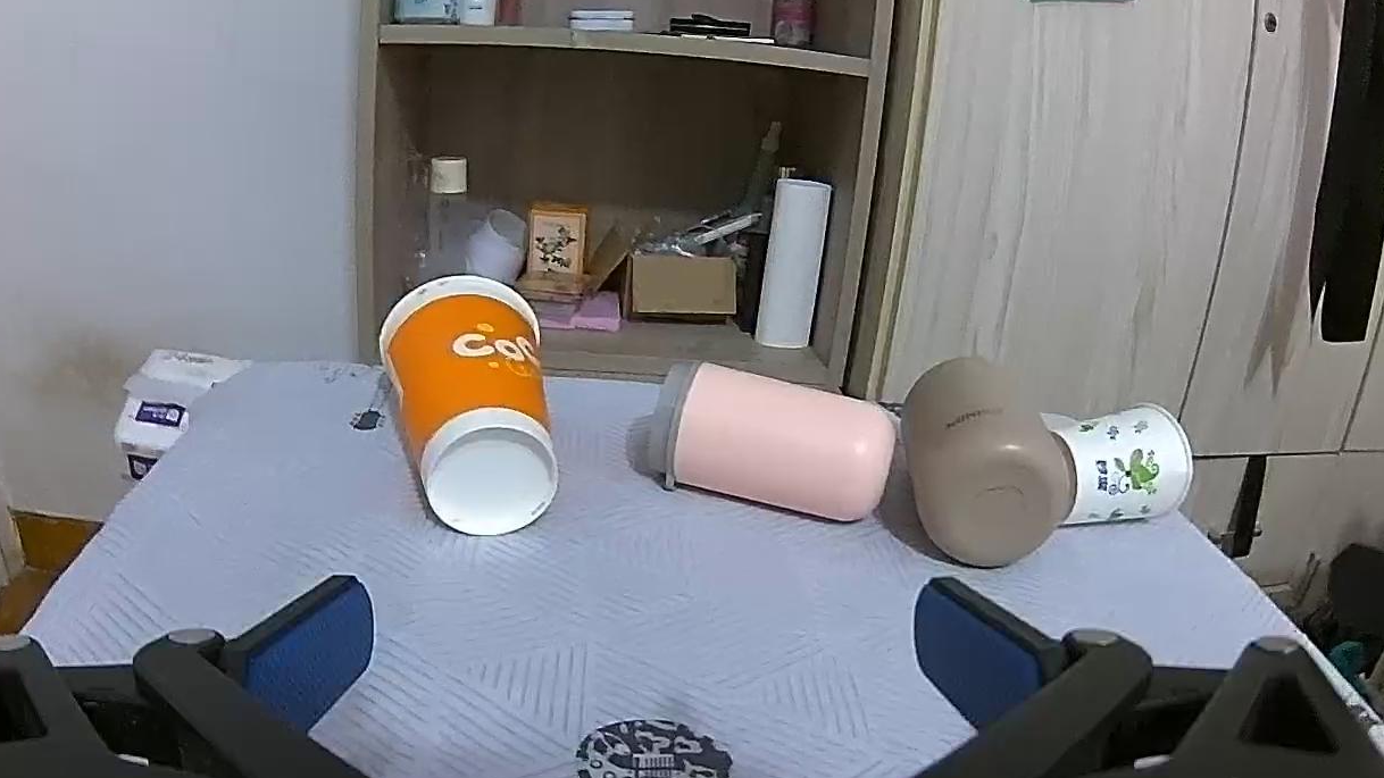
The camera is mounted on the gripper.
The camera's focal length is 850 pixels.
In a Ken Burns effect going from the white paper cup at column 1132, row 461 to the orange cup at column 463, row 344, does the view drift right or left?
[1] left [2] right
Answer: 1
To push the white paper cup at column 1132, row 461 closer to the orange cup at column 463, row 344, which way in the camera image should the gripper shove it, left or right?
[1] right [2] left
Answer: 2
